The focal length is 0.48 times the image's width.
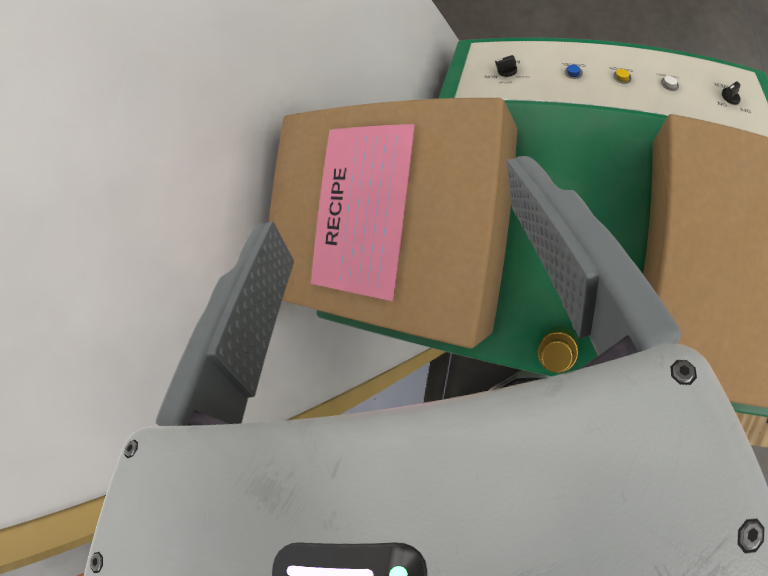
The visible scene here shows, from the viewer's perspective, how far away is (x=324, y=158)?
0.932ft

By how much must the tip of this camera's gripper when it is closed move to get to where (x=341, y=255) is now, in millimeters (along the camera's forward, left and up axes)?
(135, 35, -6)

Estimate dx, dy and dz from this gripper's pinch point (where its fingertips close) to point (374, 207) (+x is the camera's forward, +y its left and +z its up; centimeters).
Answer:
(11.8, 1.0, 2.7)

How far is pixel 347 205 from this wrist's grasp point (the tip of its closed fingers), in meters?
0.14

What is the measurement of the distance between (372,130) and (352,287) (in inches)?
4.71

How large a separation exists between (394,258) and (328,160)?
99 millimetres

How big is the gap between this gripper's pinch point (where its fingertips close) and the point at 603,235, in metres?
0.08

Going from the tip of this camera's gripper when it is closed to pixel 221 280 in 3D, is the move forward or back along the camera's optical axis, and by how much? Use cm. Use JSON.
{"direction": "back", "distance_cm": 2.5}

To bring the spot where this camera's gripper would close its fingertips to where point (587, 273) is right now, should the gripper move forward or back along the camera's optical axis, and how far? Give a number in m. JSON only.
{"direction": "back", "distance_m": 0.070}

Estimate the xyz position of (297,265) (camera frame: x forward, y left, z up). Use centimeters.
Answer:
(30.3, 7.3, 1.9)

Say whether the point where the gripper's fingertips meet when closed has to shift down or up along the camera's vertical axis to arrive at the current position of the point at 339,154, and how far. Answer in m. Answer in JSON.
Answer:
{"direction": "up", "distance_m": 0.074}

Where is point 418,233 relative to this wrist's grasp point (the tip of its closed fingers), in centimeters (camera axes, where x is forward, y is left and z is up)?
(10.5, -2.0, 0.6)

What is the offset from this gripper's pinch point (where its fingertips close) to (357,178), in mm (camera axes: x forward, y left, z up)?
(124, 23, 51)

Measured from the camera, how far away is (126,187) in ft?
0.70

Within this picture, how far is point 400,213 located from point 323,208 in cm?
6.9

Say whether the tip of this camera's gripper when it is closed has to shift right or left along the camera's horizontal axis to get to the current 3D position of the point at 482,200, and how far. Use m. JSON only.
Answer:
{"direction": "right", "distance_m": 0.060}

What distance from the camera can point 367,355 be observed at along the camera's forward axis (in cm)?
57.2

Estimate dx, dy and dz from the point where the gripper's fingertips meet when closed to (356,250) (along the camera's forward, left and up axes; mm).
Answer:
(128, 23, -3)

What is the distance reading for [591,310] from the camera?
7.9 centimetres

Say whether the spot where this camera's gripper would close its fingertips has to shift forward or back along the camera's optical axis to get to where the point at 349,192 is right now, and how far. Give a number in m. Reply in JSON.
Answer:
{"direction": "forward", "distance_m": 0.128}
